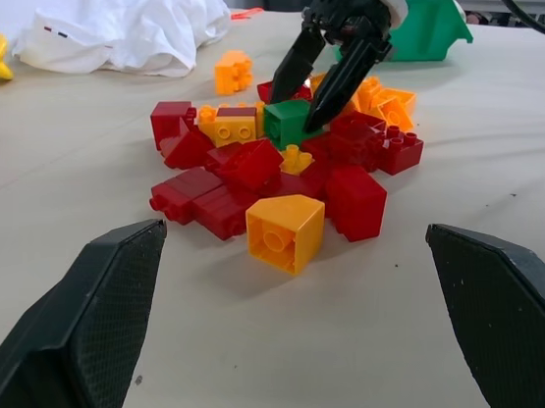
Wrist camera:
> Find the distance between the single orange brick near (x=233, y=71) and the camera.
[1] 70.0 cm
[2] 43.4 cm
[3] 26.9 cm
2
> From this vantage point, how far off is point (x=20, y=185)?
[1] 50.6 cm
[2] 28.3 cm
2
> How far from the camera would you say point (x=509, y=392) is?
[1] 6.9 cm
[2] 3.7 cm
1
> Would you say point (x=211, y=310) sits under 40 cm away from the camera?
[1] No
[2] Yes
2
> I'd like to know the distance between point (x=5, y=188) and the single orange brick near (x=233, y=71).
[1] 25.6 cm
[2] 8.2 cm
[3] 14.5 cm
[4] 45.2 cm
1
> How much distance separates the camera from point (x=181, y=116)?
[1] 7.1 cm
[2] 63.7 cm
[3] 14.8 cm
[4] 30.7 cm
4
